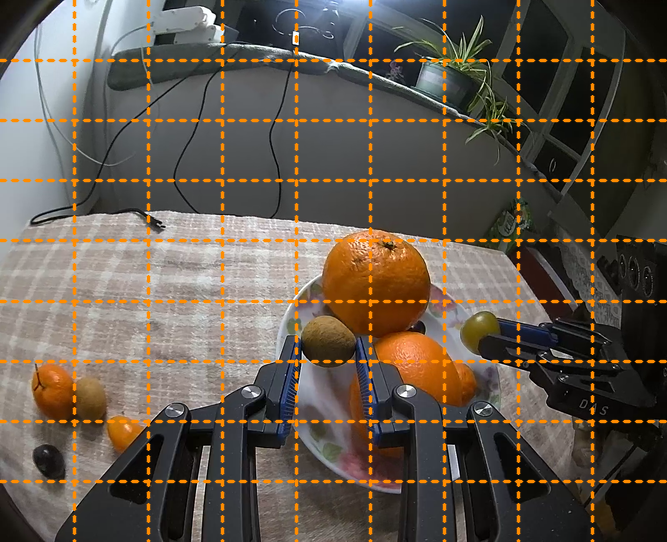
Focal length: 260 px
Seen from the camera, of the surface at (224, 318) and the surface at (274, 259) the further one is the surface at (274, 259).
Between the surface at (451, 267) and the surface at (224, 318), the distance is 287 mm.
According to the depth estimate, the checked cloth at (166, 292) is 175 mm from the camera.
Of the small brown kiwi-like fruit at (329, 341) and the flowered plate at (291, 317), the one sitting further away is the flowered plate.
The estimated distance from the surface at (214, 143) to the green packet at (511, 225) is 908 mm.
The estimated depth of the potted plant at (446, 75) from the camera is 426 mm.
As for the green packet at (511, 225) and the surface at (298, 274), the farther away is the green packet at (511, 225).
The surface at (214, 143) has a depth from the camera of 405 mm.
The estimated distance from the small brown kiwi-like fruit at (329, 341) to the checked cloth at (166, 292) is 143 mm.
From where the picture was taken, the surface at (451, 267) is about 321 mm away.
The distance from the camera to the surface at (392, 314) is 146 mm.
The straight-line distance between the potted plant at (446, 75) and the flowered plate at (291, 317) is 653 mm.
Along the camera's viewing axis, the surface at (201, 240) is 224 mm out.
